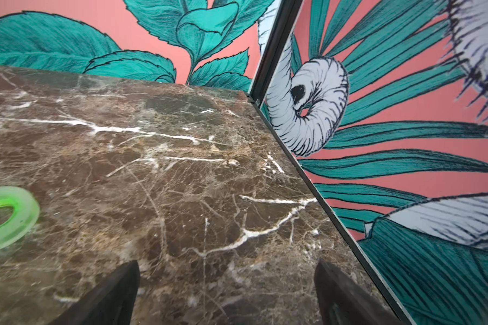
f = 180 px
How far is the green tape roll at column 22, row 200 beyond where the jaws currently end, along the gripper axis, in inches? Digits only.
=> 2.7
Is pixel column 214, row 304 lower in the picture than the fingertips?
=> yes
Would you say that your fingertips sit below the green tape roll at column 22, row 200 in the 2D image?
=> yes
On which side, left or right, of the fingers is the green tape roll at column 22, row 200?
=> left
